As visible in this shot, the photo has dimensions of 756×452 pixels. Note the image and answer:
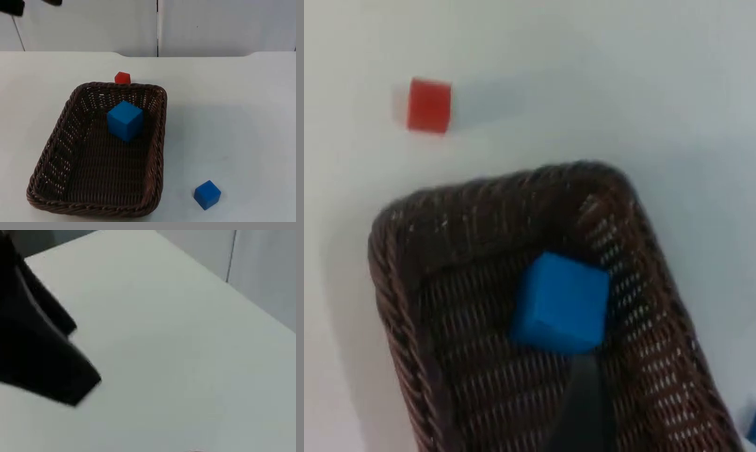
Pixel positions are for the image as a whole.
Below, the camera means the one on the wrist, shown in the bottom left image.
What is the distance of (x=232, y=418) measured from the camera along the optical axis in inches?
26.23

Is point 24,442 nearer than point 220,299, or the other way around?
point 24,442

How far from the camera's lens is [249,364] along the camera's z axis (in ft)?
2.394

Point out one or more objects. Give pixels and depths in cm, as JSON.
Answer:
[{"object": "counter", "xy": [157, 344], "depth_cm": 74.9}]

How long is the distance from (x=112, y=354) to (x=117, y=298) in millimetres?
108

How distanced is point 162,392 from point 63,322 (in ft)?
1.423

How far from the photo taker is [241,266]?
0.808m

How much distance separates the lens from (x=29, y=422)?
2.129 feet

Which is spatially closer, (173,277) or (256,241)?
(256,241)

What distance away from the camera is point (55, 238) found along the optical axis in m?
1.231

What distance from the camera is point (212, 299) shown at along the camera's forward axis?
0.819 m

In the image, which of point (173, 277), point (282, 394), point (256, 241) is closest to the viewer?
point (282, 394)

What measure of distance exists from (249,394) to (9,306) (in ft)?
1.609

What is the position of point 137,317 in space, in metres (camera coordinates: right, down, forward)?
(-0.013, -0.031, 0.786)

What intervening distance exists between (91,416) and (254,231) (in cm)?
31.1

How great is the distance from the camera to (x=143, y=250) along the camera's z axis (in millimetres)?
897

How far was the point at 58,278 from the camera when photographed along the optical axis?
2.754 ft

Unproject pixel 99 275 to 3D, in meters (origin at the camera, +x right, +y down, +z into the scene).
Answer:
(-0.068, -0.092, 0.849)
